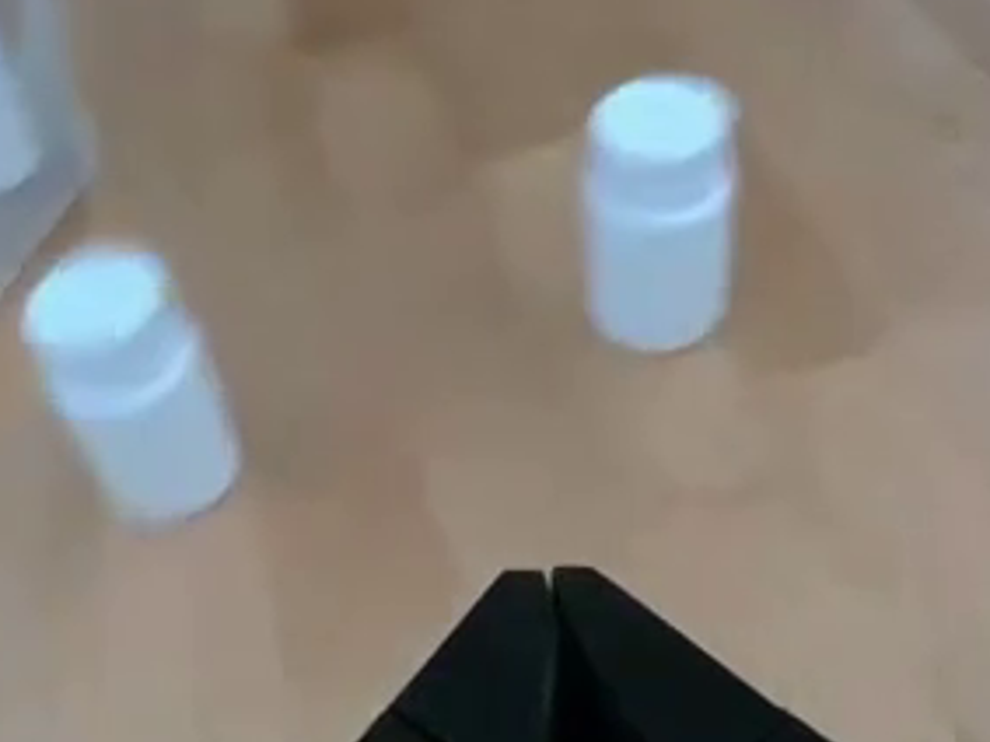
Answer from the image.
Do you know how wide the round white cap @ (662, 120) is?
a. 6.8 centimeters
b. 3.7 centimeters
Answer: b
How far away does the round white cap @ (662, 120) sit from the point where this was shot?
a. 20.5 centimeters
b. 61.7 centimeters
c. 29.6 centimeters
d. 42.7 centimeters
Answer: c
